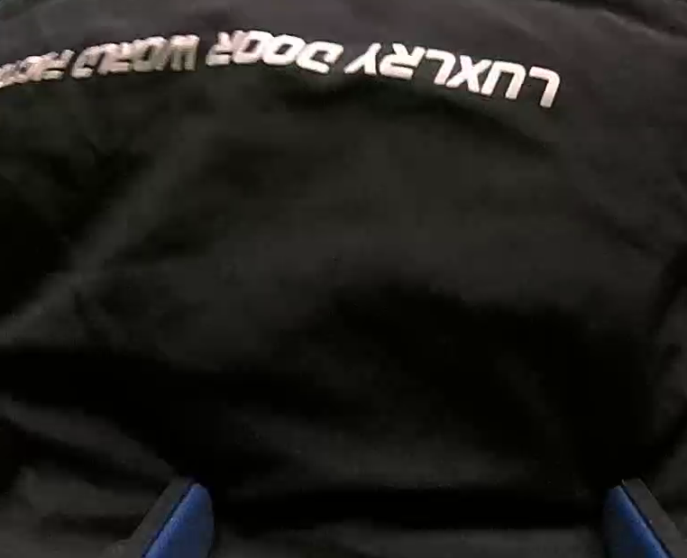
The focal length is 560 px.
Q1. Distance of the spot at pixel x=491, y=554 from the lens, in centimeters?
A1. It's about 10.4 centimeters away.

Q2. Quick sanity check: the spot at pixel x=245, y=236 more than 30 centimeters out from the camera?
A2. no

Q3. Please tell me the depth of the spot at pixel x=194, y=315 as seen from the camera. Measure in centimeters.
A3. Around 11.4 centimeters.

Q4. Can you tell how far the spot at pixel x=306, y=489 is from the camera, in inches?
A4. Around 4.3 inches.

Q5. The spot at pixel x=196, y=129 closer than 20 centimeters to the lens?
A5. yes

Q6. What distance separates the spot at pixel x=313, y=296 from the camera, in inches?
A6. Roughly 4.3 inches from the viewpoint.

